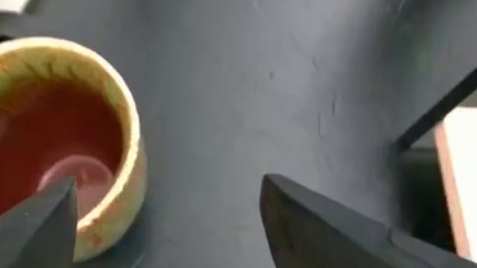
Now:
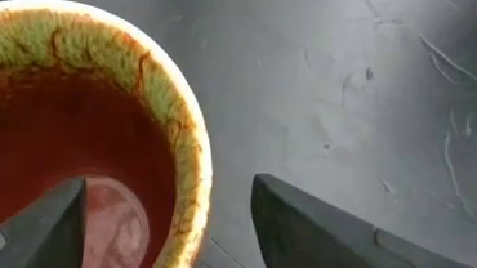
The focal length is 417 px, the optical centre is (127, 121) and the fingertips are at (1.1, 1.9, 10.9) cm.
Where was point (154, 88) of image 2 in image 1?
[109, 91]
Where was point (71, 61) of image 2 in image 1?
[60, 75]
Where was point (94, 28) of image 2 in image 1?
[74, 55]
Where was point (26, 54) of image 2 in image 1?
[33, 72]
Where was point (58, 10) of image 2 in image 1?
[53, 45]
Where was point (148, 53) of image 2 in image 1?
[106, 71]
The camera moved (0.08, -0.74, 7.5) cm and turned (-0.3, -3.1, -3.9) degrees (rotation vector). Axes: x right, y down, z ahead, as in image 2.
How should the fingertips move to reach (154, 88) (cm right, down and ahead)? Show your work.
In image 1: (109, 91)
Lens distortion: too large to triangulate
Estimated depth ≈ 11.0 cm
Right of the camera = (x - centre x) × depth / focal length = (154 - 127) × 11.0 / 417 = 0.7 cm
Down from the camera = (y - centre y) × depth / focal length = (88 - 121) × 11.0 / 417 = -0.9 cm
From the fingertips = (right, down, depth) - fingertips = (0.7, -0.9, 11.0) - (1.1, 1.9, 10.9) = (-0.4, -2.8, 0.1) cm
Would closing now pinch that exact spot? no
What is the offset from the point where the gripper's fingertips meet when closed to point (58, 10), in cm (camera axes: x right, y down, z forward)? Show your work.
In image 1: (53, 45)
Lens distortion: small
With the camera's turn undone = (53, 45) rotated by (0.3, 3.1, 3.9) degrees = (81, 39)
Disparity in y = 39 - 10 = 29 px
Pixels from centre = 39 - 121 = -82 px
Depth = (focal length × move down - pixels from centre × move ahead) / disparity = (417 × (-0.74) - (-82) × 7.5) / 29 = (-308.58 - (-615)) / 29 = 306.42 / 29 = 10.6 cm
Right of the camera = (x - centre x) × depth / focal length = (58 - 127) × 10.6 / 417 = -1.8 cm
Down from the camera = (y - centre y) × depth / focal length = (10 - 121) × 10.6 / 417 = -2.8 cm
From the fingertips = (right, down, depth) - fingertips = (-1.8, -2.8, 10.6) - (1.1, 1.9, 10.9) = (-2.9, -4.7, -0.3) cm
Would closing now pinch that exact spot? no
